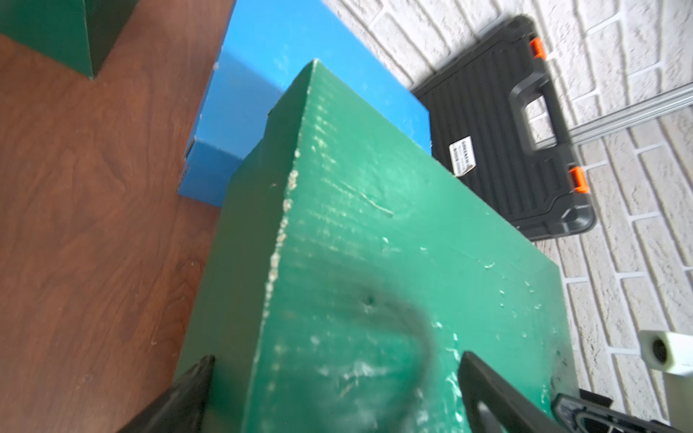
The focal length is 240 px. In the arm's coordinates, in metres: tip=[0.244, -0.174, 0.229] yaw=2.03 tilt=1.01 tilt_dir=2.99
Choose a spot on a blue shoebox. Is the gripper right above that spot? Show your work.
Blue shoebox: pixel (280, 33)
Spot straight below the gripper: (342, 358)
Offset right in the image ≈ 0.008 m, after correcting for the viewing angle (in raw pixels, the point is left of the landing spot)
Offset up in the image ≈ 0.271 m
Image right, in the arm's axes = (cos(yaw), sin(yaw)) = (cos(2.03), sin(2.03)) = (-0.443, 0.896)
Image up, in the arm's axes = (-sin(yaw), cos(yaw)) = (-0.896, -0.443)
Move = offset right · image right + offset up · image up = 0.008 · (-0.443, 0.896) + 0.271 · (-0.896, -0.443) = (-0.246, -0.113) m
Goal = tip + move = (0.244, -0.174) + (-0.246, -0.113) = (-0.002, -0.287) m
Length of the move = √((-0.246)² + (-0.113)²) = 0.271 m
Lined up (within 0.02 m)? 0.271 ≥ 0.02, so no
